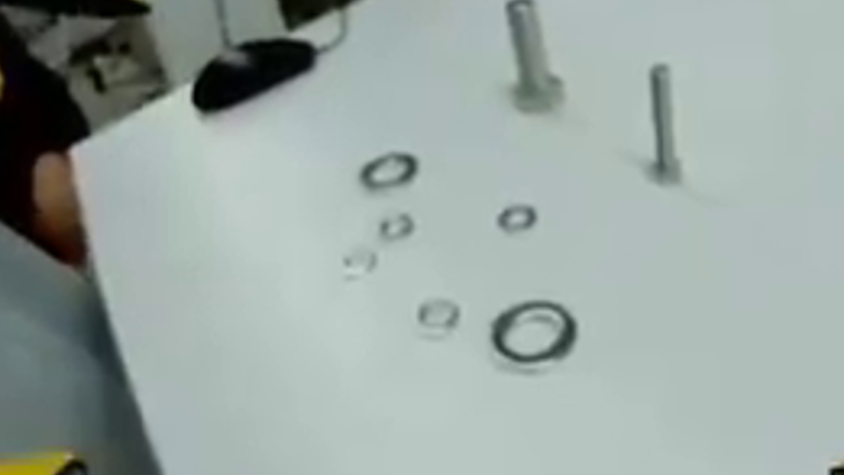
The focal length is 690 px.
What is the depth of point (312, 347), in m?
0.286
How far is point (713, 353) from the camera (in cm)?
22.9
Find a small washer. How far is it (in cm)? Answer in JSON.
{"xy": [535, 315], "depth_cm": 27.0}
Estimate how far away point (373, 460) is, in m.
0.230
